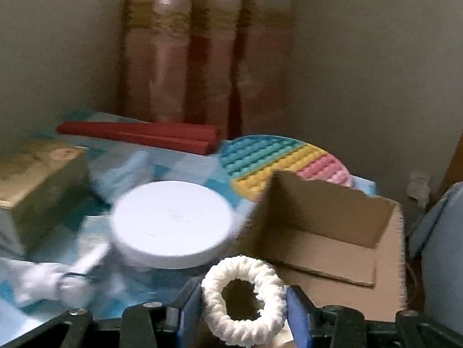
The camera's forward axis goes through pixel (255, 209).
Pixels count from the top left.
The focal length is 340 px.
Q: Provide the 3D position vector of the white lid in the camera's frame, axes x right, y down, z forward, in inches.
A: (-2.5, 0.3, 10.0)
